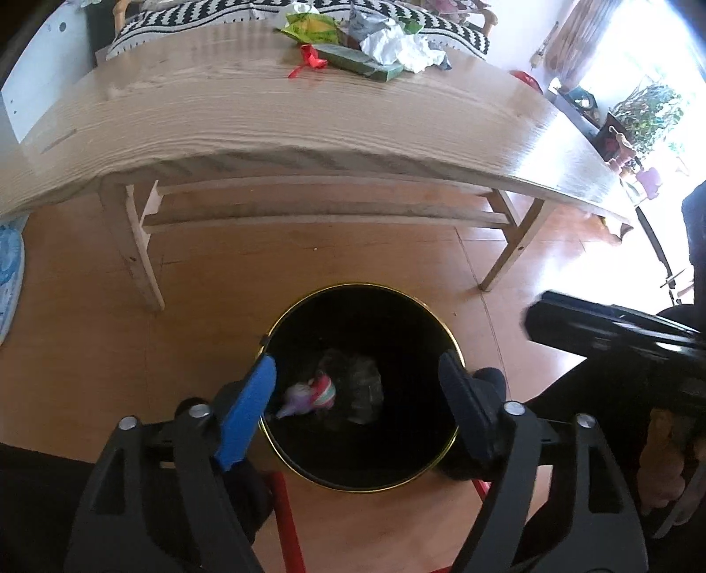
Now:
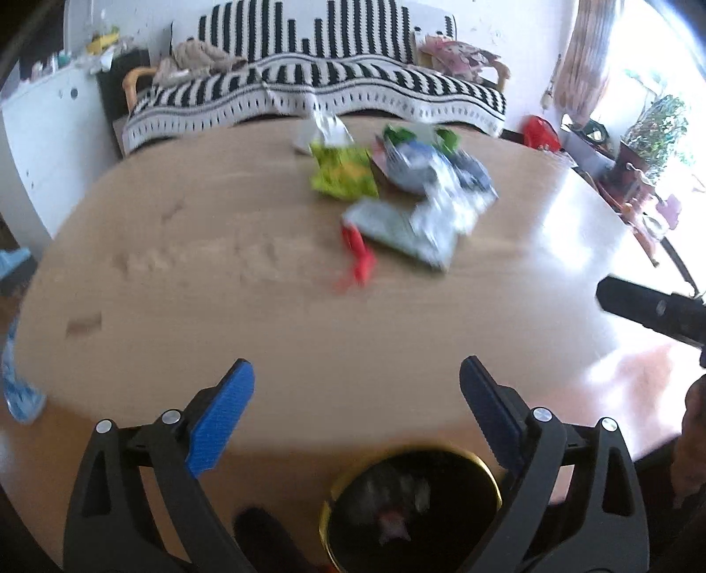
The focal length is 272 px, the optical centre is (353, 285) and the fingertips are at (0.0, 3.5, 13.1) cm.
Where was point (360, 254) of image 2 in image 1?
[312, 57]
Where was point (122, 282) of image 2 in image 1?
[102, 103]
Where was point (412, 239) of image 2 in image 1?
[360, 59]
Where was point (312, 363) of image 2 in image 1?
[256, 105]
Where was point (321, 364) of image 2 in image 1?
[264, 105]
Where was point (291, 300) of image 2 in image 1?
[248, 80]
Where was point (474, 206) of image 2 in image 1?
[423, 56]
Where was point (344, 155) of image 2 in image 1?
[312, 16]
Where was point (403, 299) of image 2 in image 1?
[347, 86]
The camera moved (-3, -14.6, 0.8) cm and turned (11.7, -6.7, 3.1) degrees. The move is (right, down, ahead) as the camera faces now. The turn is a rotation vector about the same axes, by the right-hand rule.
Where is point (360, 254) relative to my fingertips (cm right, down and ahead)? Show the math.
In image 1: (312, 57)
Lens distortion: too large to triangulate
Estimated depth ~ 23.4 cm
Right of the camera = (x - centre x) * depth / focal length = (360 - 353) * 23.4 / 272 = 0.6 cm
Down from the camera = (y - centre y) * depth / focal length = (254 - 285) * 23.4 / 272 = -2.7 cm
Offset = (right, down, depth) - fingertips = (0.6, -2.7, 23.4) - (0.0, 3.5, 13.1) = (0.6, -6.2, 10.3) cm
Would the fingertips close on that exact spot? no
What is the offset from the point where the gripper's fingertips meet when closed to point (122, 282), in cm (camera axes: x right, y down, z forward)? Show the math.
In image 1: (102, 103)
Lens distortion: too large to triangulate
Estimated depth ~ 20.3 cm
Right of the camera ~ -23.7 cm
Down from the camera ~ -0.3 cm
Offset = (right, down, depth) - fingertips = (-23.7, -0.3, 20.3) - (0.0, 3.5, 13.1) = (-23.7, -3.8, 7.2) cm
Would the fingertips close on that exact spot? no
